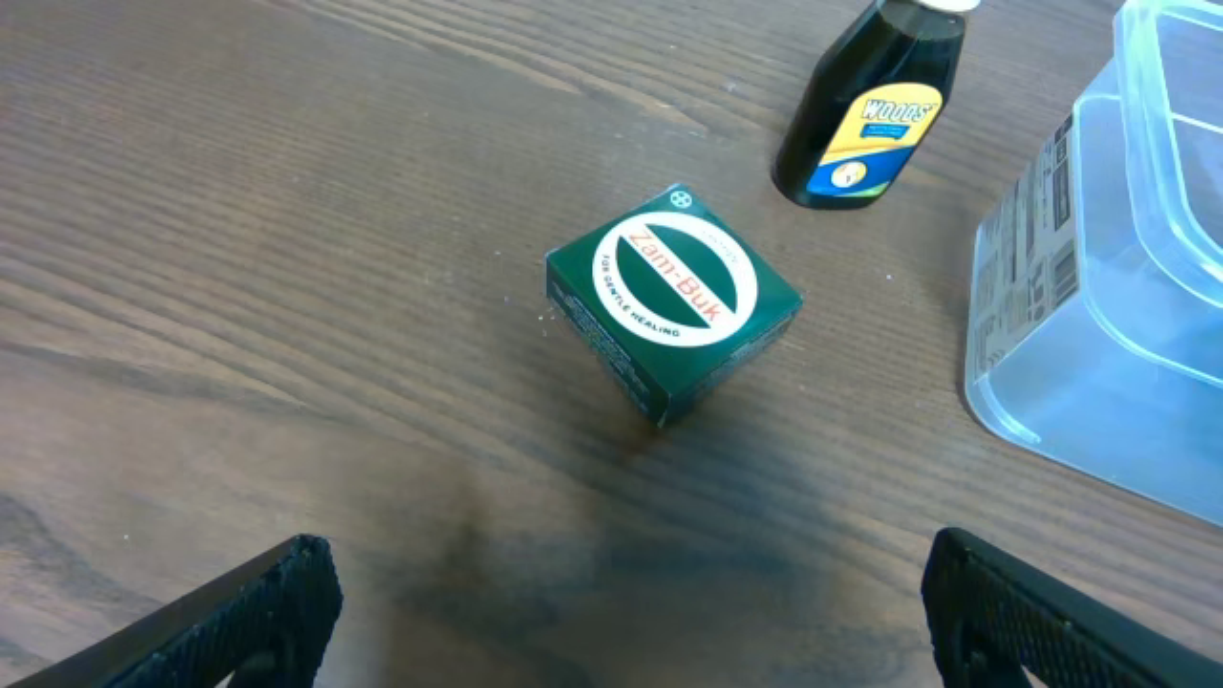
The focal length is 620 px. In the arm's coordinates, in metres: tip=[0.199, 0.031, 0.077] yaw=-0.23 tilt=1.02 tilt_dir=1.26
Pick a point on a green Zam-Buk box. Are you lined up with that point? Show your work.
Green Zam-Buk box: pixel (677, 302)
Going straight down, the gripper lands at: (566, 639)
Gap right in the image ≈ 0.029 m
Gap up in the image ≈ 0.098 m
Image right, in the arm's axes = (cos(yaw), sin(yaw)) = (cos(-0.23), sin(-0.23)) = (0.974, -0.228)
Image up, in the arm's axes = (-sin(yaw), cos(yaw)) = (0.228, 0.974)
Move = gap right · image right + gap up · image up = 0.029 · (0.974, -0.228) + 0.098 · (0.228, 0.974) = (0.051, 0.089) m
New position = tip + move = (0.199, 0.031) + (0.051, 0.089) = (0.250, 0.120) m
Length of the move = √(0.051² + 0.089²) = 0.103 m
Lined up (within 0.02 m)? 0.103 ≥ 0.02, so no
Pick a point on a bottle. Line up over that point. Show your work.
Bottle: pixel (876, 96)
Going straight down, the gripper lands at: (566, 639)
Gap right in the image ≈ 0.097 m
Gap up in the image ≈ 0.173 m
Image right, in the arm's axes = (cos(yaw), sin(yaw)) = (cos(-0.23), sin(-0.23)) = (0.974, -0.228)
Image up, in the arm's axes = (-sin(yaw), cos(yaw)) = (0.228, 0.974)
Move = gap right · image right + gap up · image up = 0.097 · (0.974, -0.228) + 0.173 · (0.228, 0.974) = (0.134, 0.146) m
New position = tip + move = (0.199, 0.031) + (0.134, 0.146) = (0.333, 0.177) m
Length of the move = √(0.134² + 0.146²) = 0.198 m
Lined up before moving (within 0.02 m)? 0.198 ≥ 0.02, so no
